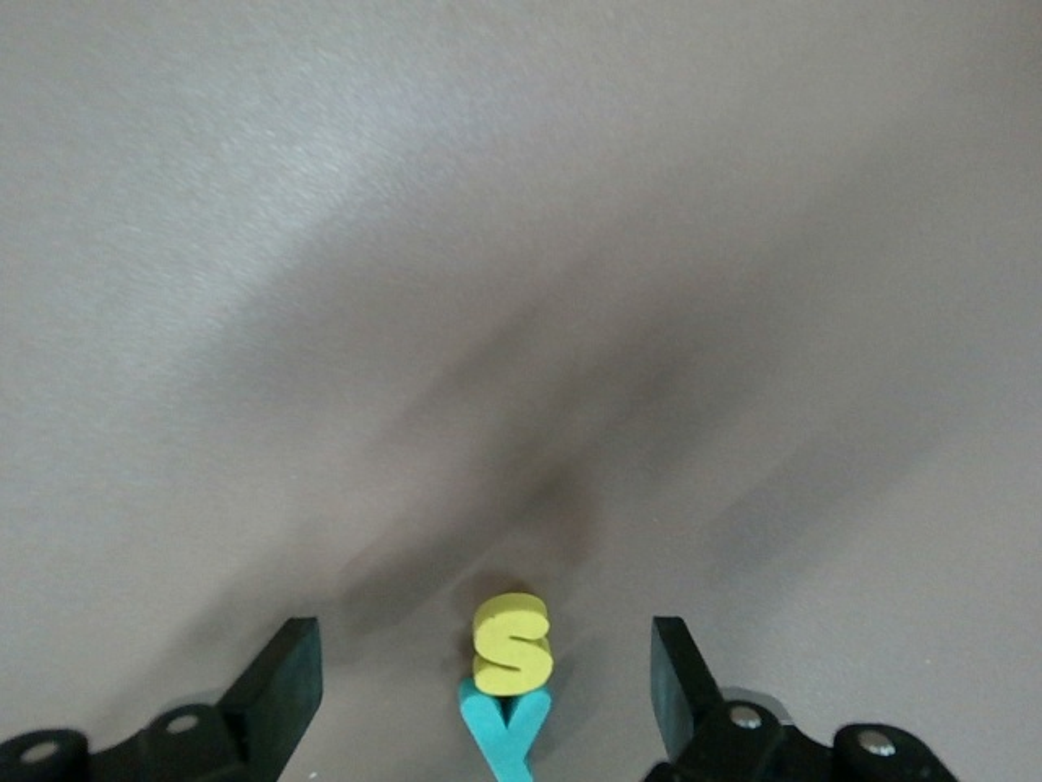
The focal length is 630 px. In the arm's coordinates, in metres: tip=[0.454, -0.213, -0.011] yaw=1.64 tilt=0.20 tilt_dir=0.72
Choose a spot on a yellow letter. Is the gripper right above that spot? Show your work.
Yellow letter: at (512, 626)
Going straight down, the gripper lands at: (486, 636)
Offset right in the image ≈ 0.006 m
Offset up in the image ≈ 0.008 m
Image right, in the arm's axes = (cos(yaw), sin(yaw)) = (cos(1.64), sin(1.64)) = (-0.069, 0.998)
Image up, in the arm's axes = (-sin(yaw), cos(yaw)) = (-0.998, -0.069)
Move = offset right · image right + offset up · image up = 0.006 · (-0.069, 0.998) + 0.008 · (-0.998, -0.069) = (-0.008, 0.005) m
Goal = tip + move = (0.454, -0.213) + (-0.008, 0.005) = (0.446, -0.208) m
Length of the move = √((-0.008)² + 0.005²) = 0.009 m
Lined up (within 0.02 m)? 0.009 < 0.02, so yes
